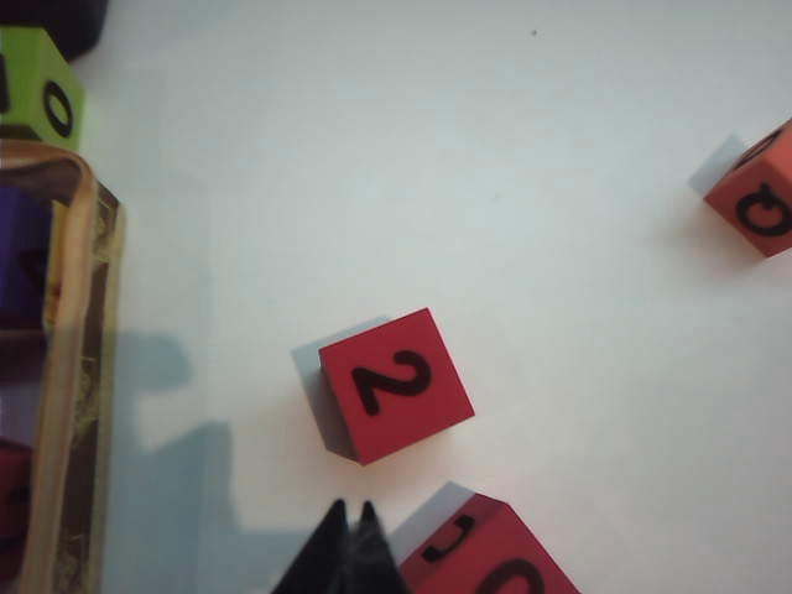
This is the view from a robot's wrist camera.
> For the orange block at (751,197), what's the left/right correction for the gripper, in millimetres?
right 198 millimetres
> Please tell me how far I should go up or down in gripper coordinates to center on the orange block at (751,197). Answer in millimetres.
down 23 millimetres
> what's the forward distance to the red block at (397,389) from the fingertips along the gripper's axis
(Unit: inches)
4.7 inches
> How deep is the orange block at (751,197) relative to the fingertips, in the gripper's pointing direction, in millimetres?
237 millimetres
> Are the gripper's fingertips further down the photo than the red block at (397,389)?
yes
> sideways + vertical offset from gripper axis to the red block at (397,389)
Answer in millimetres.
right 4 millimetres, down 66 millimetres
